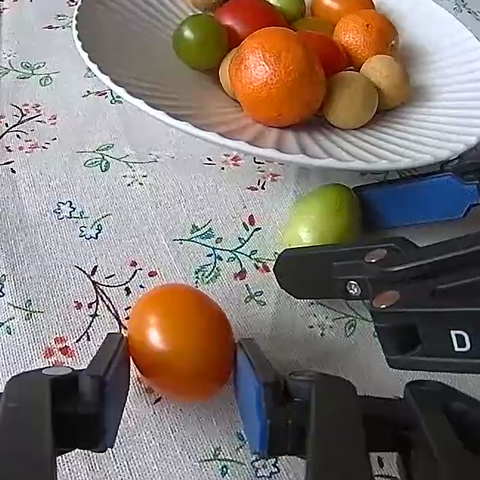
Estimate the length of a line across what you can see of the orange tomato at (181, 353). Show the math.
Physical span ~ 3.3 cm
Edge pixels: (181, 284), (181, 401)
Span in the image = 401 - 284 = 117 px
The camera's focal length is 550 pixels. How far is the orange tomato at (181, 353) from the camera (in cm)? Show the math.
Distance = focal length * physical span / span in the image = 550 * 3.3 / 117 = 15.5 cm
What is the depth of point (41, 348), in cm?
17.1
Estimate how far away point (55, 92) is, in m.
0.266
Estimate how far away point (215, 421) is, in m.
0.159
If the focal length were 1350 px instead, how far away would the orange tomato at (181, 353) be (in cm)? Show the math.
Distance = focal length * physical span / span in the image = 1350 * 3.3 / 117 = 38.1 cm
